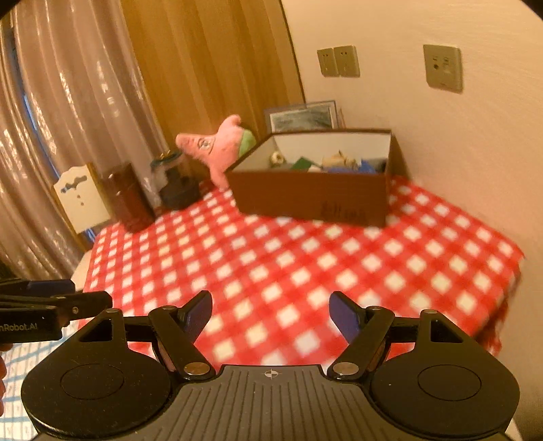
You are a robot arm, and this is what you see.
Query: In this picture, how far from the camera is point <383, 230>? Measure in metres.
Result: Approximately 0.439 m
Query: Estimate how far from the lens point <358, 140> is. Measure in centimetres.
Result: Approximately 57.5 cm
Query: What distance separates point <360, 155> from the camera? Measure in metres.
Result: Approximately 0.598 m
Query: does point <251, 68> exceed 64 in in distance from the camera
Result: No
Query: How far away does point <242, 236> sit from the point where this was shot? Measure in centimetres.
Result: Approximately 53.0 cm
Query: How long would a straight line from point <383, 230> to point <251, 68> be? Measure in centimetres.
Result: Approximately 63.0 cm
